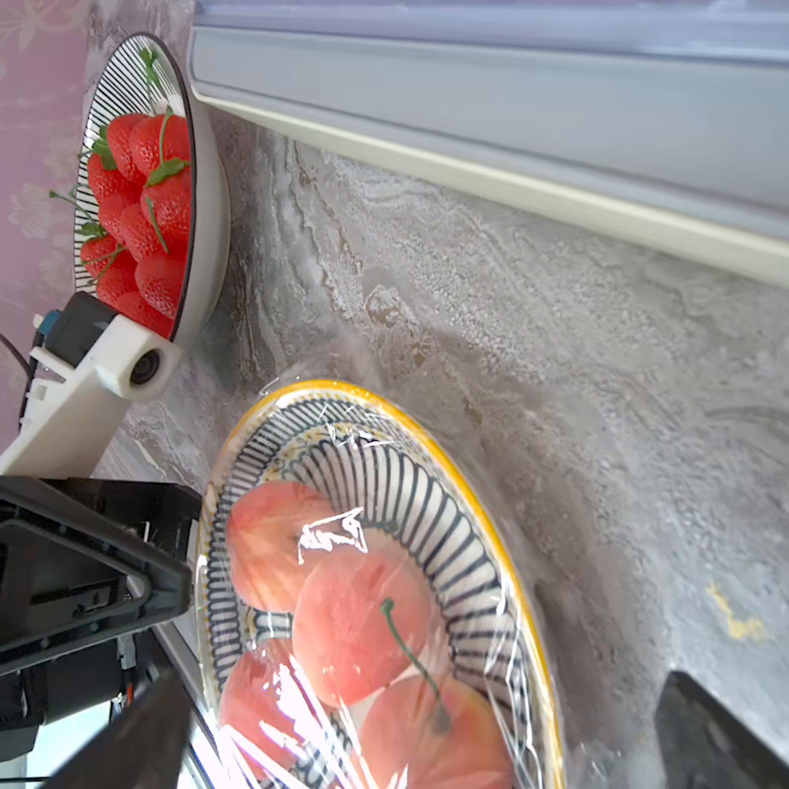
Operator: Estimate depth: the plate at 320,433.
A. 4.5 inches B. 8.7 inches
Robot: B. 8.7 inches
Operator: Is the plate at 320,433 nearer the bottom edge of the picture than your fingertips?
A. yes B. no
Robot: B. no
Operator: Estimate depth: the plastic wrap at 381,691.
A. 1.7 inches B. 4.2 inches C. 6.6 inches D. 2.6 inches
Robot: C. 6.6 inches
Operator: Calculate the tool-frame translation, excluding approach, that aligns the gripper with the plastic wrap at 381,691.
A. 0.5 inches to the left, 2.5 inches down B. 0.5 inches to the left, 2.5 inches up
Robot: A. 0.5 inches to the left, 2.5 inches down
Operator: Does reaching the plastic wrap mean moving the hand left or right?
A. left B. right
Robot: A. left
